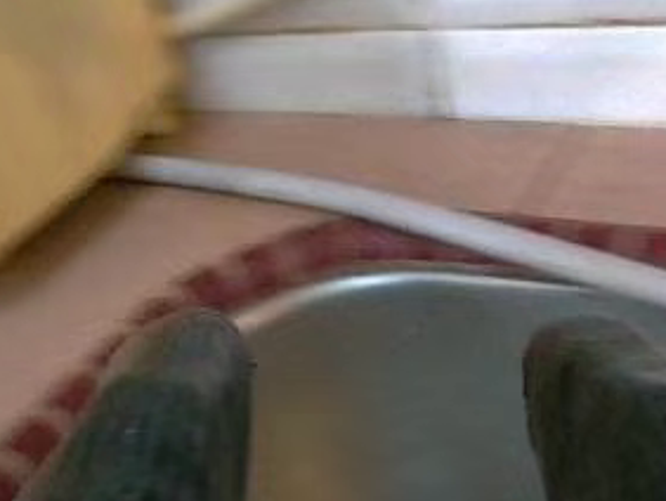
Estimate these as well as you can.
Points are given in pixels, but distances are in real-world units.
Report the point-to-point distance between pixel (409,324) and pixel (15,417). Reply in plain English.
The straight-line distance between pixel (409,324) and pixel (15,417) is 12.8cm.
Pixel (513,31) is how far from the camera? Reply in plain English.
Pixel (513,31) has a depth from the camera of 34.2cm.
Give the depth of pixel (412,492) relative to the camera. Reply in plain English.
Looking through the camera, pixel (412,492) is about 34.0cm away.
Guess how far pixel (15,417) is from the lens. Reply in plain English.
Along the camera's viewing axis, pixel (15,417) is 29.0cm out.
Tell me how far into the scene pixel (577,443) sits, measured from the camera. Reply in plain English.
The distance between the lens and pixel (577,443) is 8.3cm.
